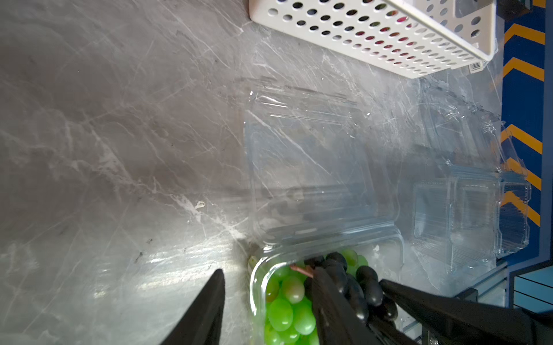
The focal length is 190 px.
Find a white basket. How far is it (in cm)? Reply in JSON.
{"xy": [386, 32], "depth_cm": 18.8}
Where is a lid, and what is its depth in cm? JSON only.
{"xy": [314, 195], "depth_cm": 21.8}
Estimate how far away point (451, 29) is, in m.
0.257
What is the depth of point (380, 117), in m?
0.267
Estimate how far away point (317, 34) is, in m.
0.193
